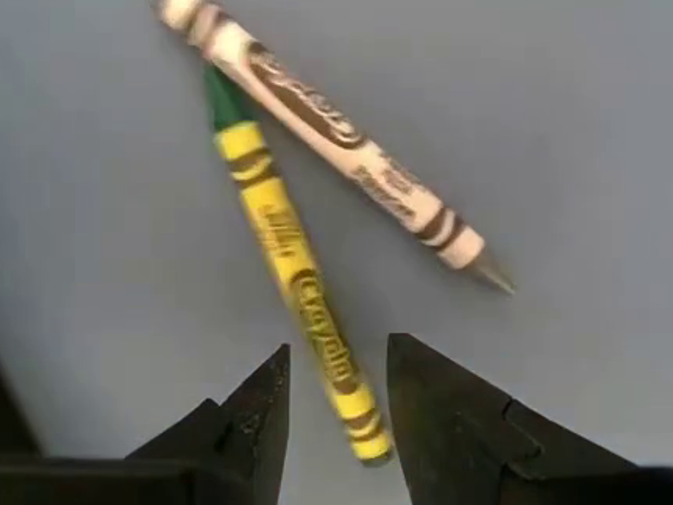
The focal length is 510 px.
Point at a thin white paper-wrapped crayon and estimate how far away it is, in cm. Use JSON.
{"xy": [189, 13], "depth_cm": 9.9}
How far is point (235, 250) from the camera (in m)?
0.12
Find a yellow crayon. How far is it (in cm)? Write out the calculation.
Position in the image: (241, 146)
Edge pixels: (209, 70), (378, 463)
Apparent span = √((378 - 209)² + (463 - 70)²) = 428 px
True span ≈ 9.3 cm
Distance from the camera = focal length × true span / apparent span = 510 × 9.3 / 428 = 11.1 cm
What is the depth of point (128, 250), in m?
0.12
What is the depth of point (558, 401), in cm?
11.7
